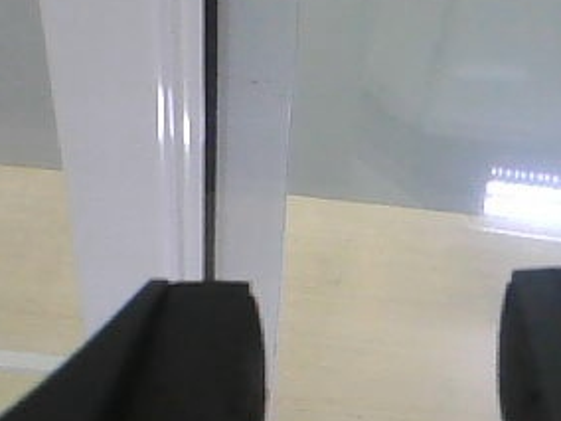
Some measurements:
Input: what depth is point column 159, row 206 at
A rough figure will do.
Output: 567 millimeters.
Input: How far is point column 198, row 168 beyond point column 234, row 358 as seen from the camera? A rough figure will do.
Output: About 442 millimeters.
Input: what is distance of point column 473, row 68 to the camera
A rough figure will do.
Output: Roughly 492 millimeters from the viewpoint.
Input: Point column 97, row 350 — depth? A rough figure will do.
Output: Maybe 100 millimeters.
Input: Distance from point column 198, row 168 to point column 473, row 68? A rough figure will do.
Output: 159 millimeters or so.
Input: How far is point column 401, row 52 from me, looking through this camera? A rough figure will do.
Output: Roughly 493 millimeters from the viewpoint.
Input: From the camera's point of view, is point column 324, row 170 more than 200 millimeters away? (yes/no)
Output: yes
